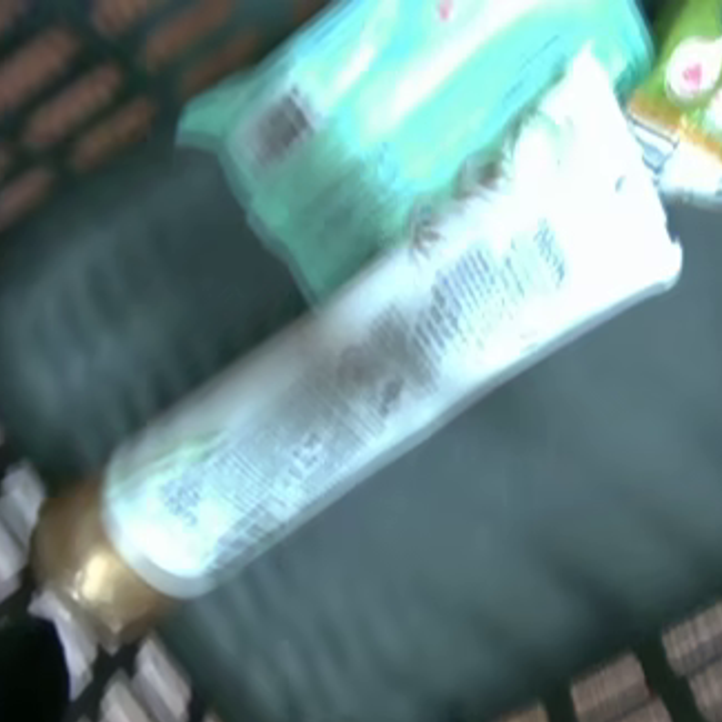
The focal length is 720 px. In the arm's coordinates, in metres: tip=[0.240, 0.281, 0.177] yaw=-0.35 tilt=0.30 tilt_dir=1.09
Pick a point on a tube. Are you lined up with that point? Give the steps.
Tube: at (365, 378)
Where the gripper would land: (412, 443)
Gap right in the picture ~ -0.013 m
Gap up in the picture ~ 0.022 m
Picture right, in the arm's axes = (cos(yaw), sin(yaw)) = (cos(-0.35), sin(-0.35)) = (0.939, -0.343)
Picture up, in the arm's axes = (-sin(yaw), cos(yaw)) = (0.343, 0.939)
Move = gap right * picture right + gap up * picture up = -0.013 * (0.939, -0.343) + 0.022 * (0.343, 0.939) = (-0.005, 0.025) m
Goal = tip + move = (0.240, 0.281) + (-0.005, 0.025) = (0.235, 0.306) m
Distance to move = sqrt((-0.005)**2 + 0.025**2) = 0.025 m
Lined up (within 0.02 m)? 0.025 >= 0.02, so no
